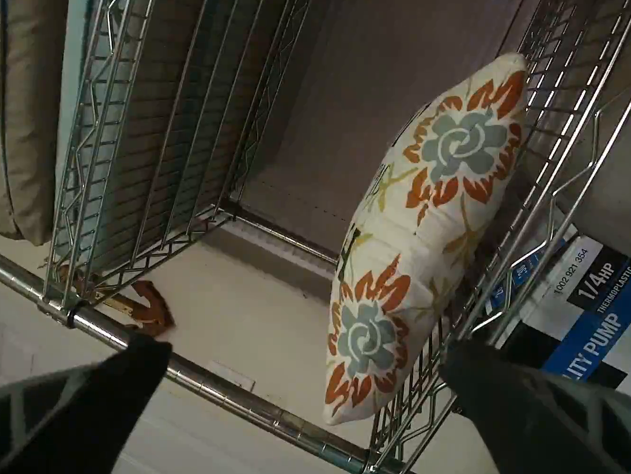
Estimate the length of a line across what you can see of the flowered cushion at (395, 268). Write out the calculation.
True span ≈ 30.9 cm
Endpoints: (324, 407), (507, 55)
Span in the image = √((507 − 324)² + (407 − 55)²) = 397 px
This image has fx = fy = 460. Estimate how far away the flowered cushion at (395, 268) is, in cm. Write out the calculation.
Distance from the camera = focal length × true span ÷ span in the image = 460 × 30.9 ÷ 397 = 35.8 cm
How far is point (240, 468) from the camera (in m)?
1.151
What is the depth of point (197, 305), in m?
1.007
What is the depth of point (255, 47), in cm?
65.3
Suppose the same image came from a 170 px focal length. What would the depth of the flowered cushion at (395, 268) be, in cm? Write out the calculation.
Distance from the camera = focal length × true span ÷ span in the image = 170 × 30.9 ÷ 397 = 13.2 cm
